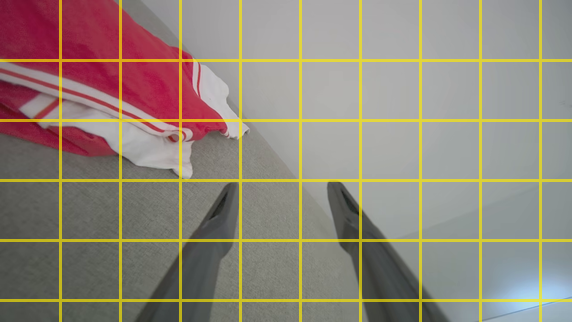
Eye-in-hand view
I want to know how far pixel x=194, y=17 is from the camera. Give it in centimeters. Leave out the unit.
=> 46.8
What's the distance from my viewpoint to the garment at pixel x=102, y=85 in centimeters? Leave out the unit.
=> 16.0
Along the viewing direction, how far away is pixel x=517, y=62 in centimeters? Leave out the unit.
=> 48.4
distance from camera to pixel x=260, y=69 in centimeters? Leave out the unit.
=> 52.1
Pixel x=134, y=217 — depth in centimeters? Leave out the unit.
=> 16.9
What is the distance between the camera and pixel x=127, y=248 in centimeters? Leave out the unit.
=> 15.6
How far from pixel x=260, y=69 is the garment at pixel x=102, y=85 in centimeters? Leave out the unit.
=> 40.0
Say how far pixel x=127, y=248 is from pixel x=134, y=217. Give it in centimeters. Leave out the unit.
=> 2.3
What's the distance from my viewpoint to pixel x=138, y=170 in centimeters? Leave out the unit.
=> 19.1
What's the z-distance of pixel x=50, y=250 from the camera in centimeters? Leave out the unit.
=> 12.5
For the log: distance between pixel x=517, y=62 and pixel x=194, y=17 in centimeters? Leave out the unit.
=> 74.8
